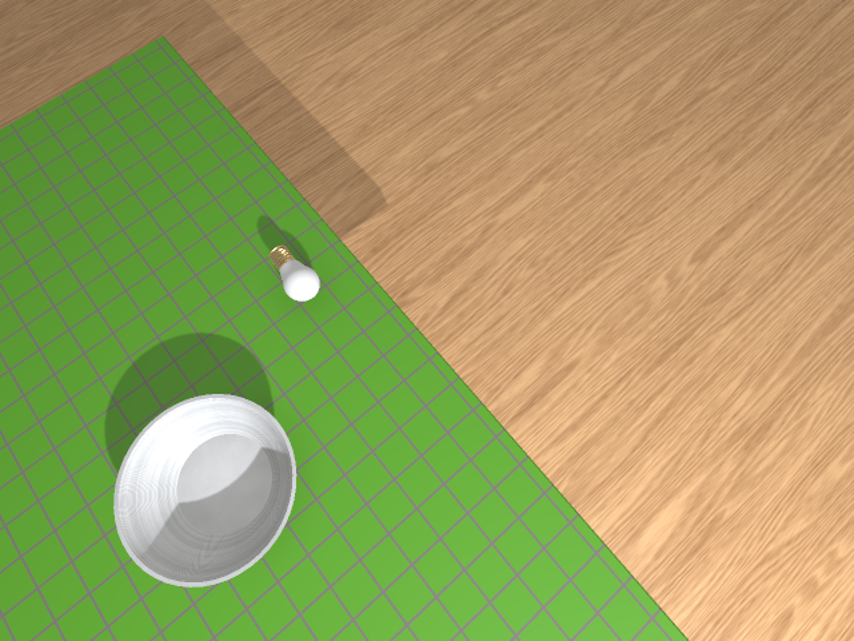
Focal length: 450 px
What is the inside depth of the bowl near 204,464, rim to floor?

Around 1.8 inches.

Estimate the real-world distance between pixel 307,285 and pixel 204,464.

Around 9.2 inches.

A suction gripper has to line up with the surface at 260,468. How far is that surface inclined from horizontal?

Around 0°.

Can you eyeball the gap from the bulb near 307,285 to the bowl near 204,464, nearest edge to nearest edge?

Around 5.1 inches.

